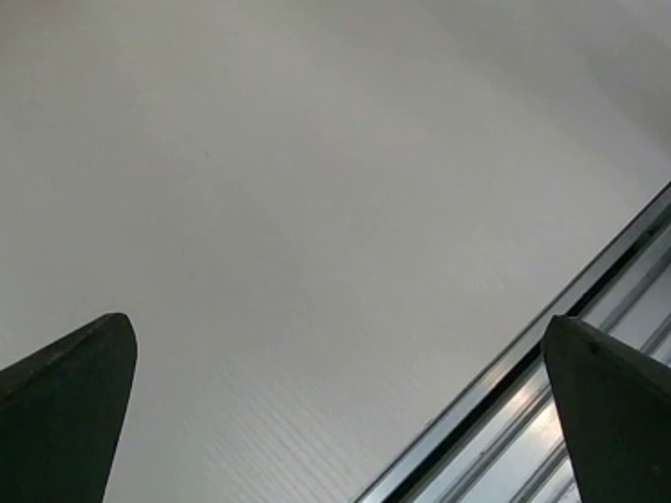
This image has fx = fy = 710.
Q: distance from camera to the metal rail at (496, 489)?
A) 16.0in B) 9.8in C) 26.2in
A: A)
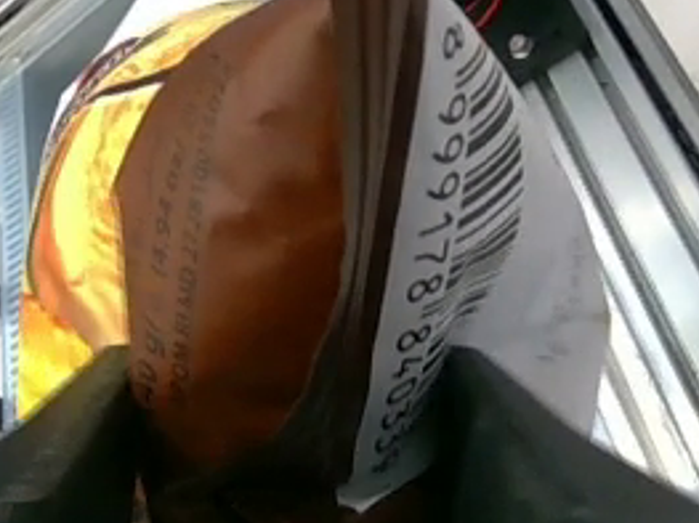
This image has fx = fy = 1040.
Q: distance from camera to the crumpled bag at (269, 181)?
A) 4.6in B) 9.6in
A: A)
